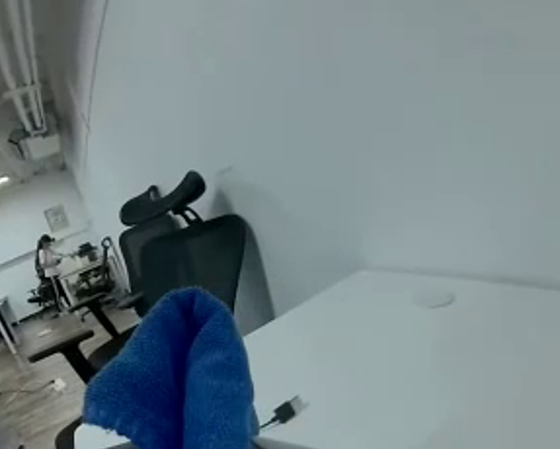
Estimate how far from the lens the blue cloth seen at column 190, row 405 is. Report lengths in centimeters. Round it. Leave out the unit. 8
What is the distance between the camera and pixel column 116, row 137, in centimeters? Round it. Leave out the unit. 172
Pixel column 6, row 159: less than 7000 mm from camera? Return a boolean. True
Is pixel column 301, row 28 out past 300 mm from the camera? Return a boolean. True
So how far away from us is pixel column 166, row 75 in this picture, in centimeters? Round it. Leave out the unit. 100
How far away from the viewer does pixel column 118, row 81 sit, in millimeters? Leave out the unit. 1388
